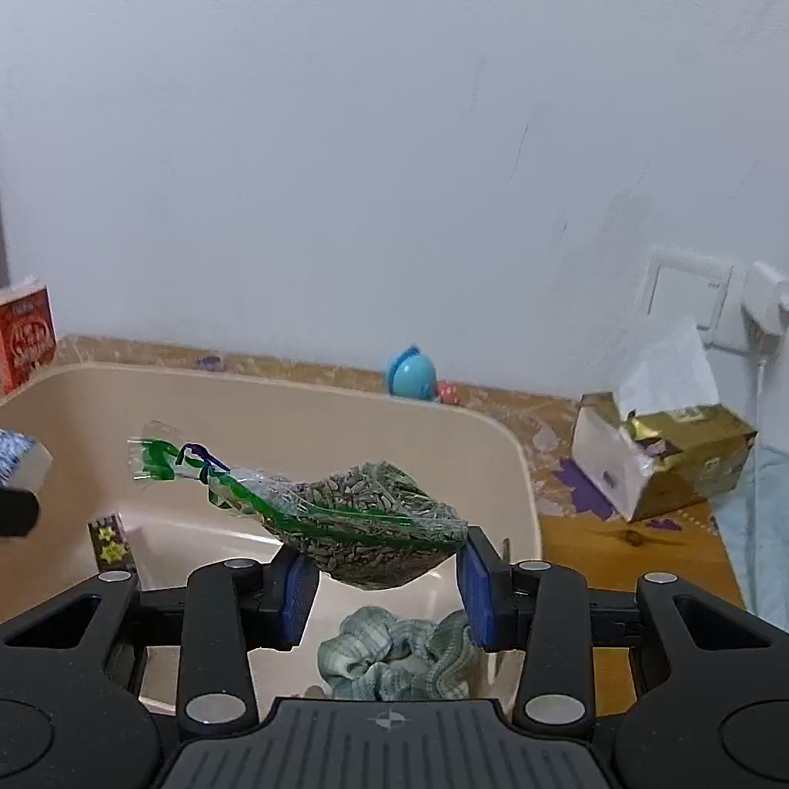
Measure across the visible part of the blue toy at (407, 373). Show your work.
Physical size: about 4.5 cm
Opposite edges: (385, 373), (436, 373)
Size in the image = 436 - 385 = 51 px
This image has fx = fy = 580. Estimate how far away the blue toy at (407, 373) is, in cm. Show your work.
Distance = focal length * physical size / size in the image = 580 * 4.5 / 51 = 51.2 cm
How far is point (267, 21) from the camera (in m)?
0.457
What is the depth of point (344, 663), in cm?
26.7
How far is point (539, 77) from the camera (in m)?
0.446
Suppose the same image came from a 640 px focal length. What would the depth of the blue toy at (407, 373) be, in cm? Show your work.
Distance = focal length * physical size / size in the image = 640 * 4.5 / 51 = 56.5 cm
